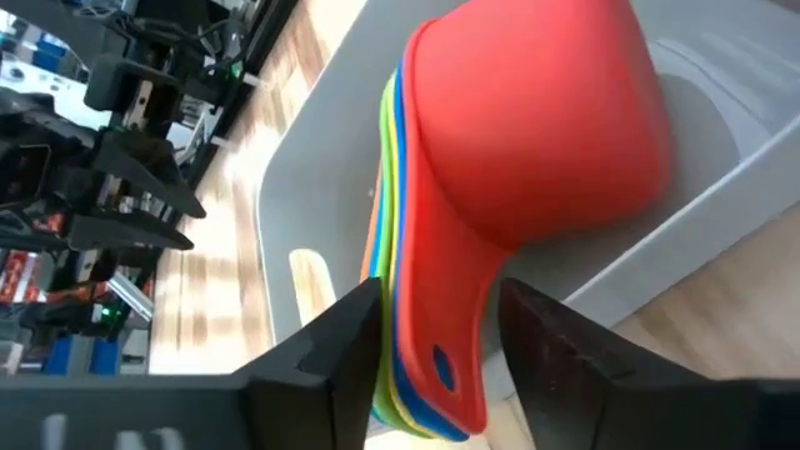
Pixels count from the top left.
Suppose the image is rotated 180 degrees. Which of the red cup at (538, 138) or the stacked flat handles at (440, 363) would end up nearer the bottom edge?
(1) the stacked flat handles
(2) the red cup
2
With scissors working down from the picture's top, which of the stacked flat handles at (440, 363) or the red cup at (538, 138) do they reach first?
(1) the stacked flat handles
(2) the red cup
2
